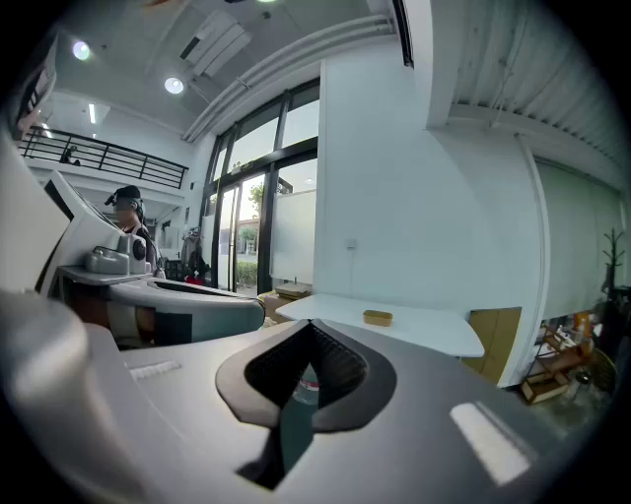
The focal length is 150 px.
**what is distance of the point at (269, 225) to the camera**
Roughly 2.209 metres from the viewpoint.

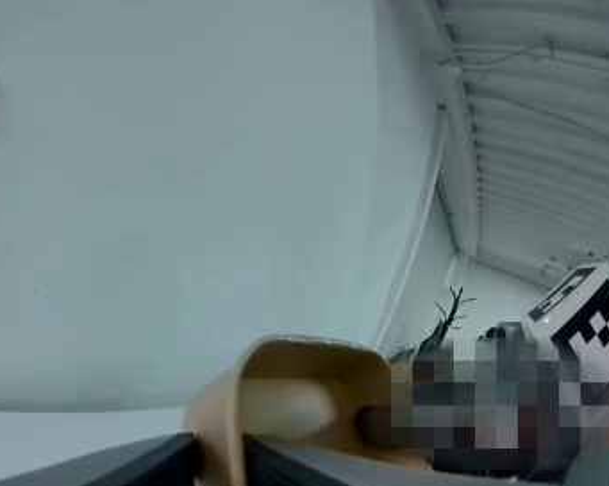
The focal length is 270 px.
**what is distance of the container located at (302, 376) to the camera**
Roughly 0.159 metres from the viewpoint.

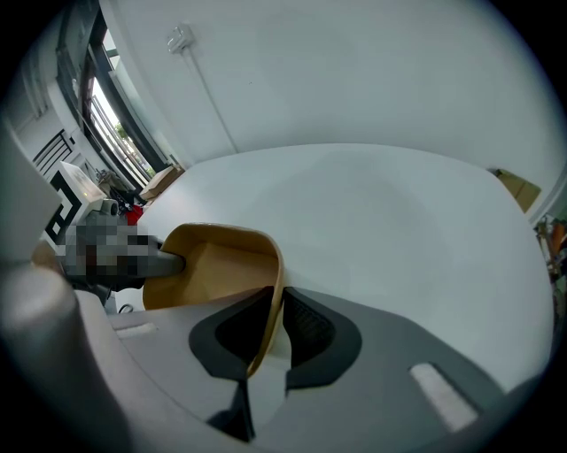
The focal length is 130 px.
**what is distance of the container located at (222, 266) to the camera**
Roughly 0.150 metres from the viewpoint.

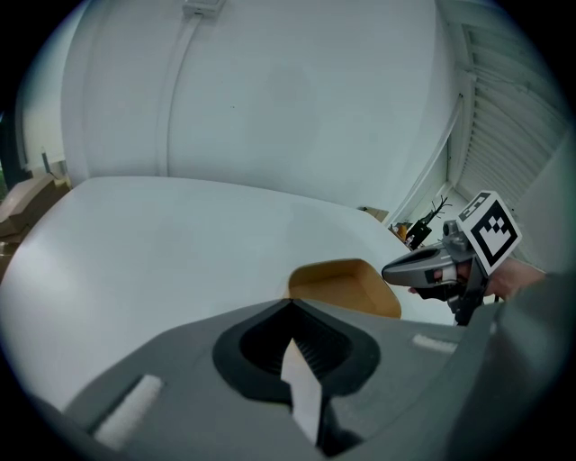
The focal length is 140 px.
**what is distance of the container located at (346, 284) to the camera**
Roughly 0.190 metres from the viewpoint.

